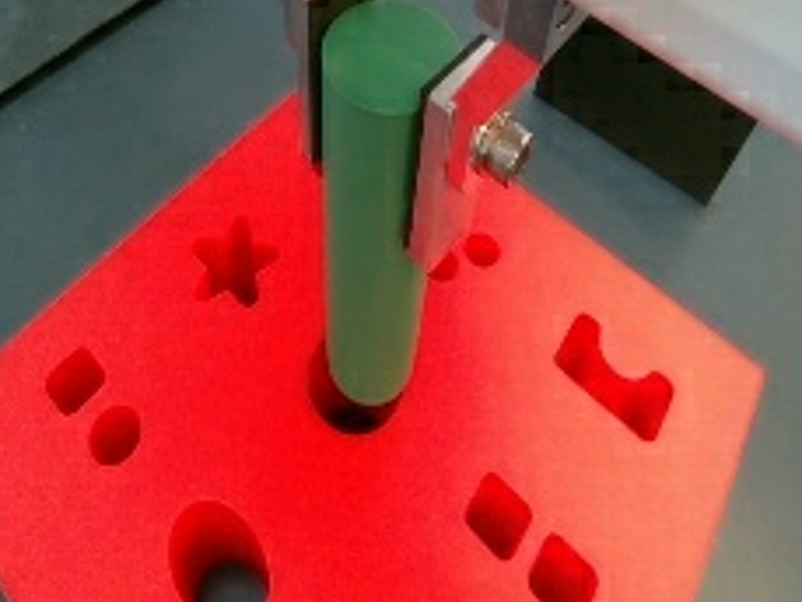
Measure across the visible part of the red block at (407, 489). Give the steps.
Physical span ≈ 25.1 cm
Endpoints: (1, 354), (695, 585)
Span in the image = √((695 − 1)² + (585 − 354)²) = 731 px
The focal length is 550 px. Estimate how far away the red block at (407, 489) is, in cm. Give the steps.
Distance = focal length × physical span / span in the image = 550 × 25.1 / 731 = 18.9 cm
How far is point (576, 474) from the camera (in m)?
0.192
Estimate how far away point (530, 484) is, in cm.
18.9
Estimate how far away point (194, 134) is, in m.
0.336
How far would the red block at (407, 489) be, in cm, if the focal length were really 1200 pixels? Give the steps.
Distance = focal length × physical span / span in the image = 1200 × 25.1 / 731 = 41.2 cm
